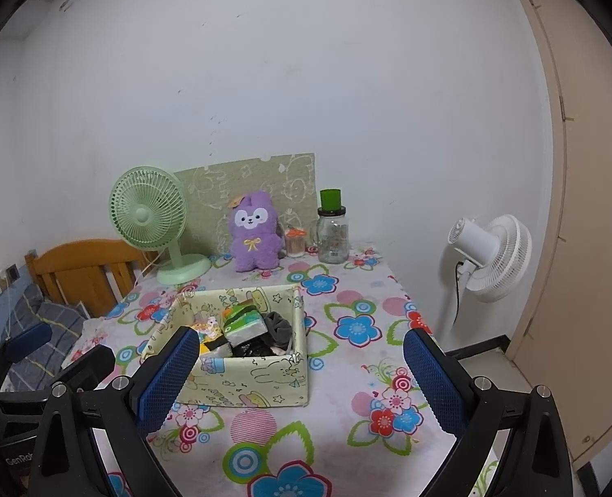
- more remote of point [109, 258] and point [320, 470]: Point [109, 258].
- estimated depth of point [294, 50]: 55.8 cm.
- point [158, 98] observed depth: 57.8 cm.
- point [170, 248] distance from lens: 63.3 cm.
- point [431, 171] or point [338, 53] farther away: Point [431, 171].
